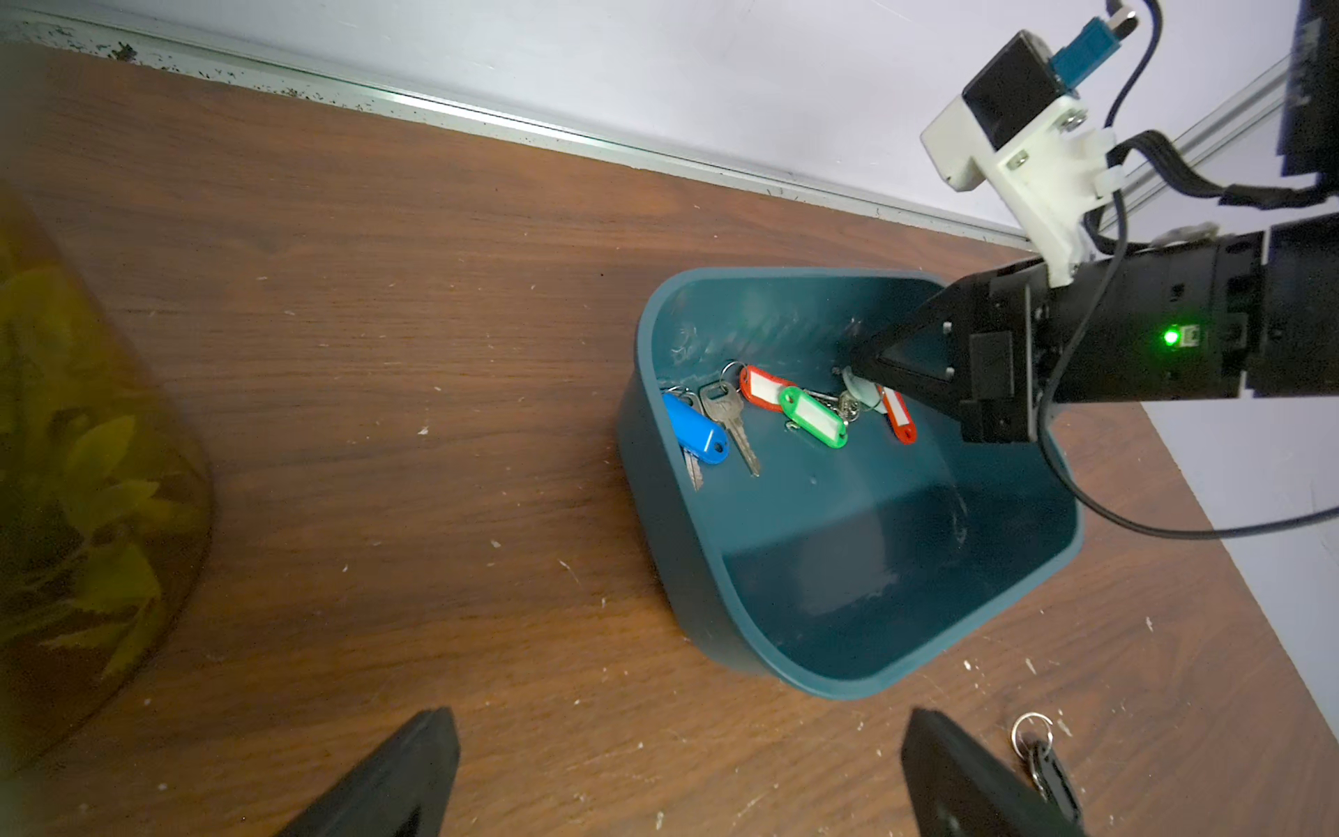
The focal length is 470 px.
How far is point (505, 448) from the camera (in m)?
0.21
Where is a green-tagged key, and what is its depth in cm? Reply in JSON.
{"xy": [802, 408], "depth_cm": 27.7}
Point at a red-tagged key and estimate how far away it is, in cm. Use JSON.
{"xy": [760, 388], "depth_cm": 27.4}
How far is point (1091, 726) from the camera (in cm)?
30.1
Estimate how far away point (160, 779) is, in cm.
12.9
